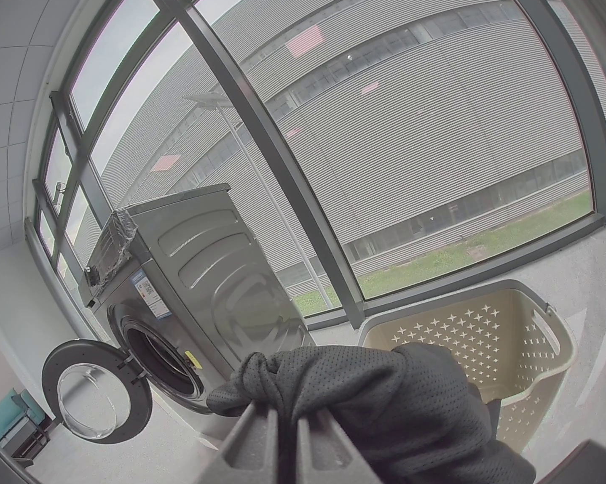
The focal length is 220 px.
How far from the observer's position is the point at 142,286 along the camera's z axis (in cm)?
36.8

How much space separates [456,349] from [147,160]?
1.808m

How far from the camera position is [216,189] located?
0.631 metres

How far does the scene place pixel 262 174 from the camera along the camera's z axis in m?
1.038

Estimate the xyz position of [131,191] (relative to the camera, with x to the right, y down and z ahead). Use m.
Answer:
(-1.269, -0.419, 1.352)

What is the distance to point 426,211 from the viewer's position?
926 mm

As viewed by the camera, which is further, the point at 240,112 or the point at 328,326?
the point at 328,326

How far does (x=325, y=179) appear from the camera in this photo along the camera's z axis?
997mm

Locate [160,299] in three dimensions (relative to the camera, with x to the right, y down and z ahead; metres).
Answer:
(-0.279, 0.108, 0.365)

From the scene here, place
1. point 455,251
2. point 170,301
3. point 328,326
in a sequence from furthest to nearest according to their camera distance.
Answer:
1. point 328,326
2. point 455,251
3. point 170,301

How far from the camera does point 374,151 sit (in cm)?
90.5

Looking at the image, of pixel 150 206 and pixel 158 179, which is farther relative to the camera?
pixel 158 179

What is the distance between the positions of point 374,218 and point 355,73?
63.8 cm

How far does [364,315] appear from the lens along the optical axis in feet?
3.409

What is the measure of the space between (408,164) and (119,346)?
1.366 metres

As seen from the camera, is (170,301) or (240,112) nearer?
(170,301)

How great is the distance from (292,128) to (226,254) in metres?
0.695

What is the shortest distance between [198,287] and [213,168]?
878mm

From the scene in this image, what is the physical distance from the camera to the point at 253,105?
83.3 cm

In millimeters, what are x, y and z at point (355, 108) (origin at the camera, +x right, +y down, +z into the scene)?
(228, -570, 861)

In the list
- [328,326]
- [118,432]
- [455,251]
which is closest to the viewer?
[118,432]

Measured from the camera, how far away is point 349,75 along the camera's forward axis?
816 millimetres

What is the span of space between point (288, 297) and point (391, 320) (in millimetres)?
373
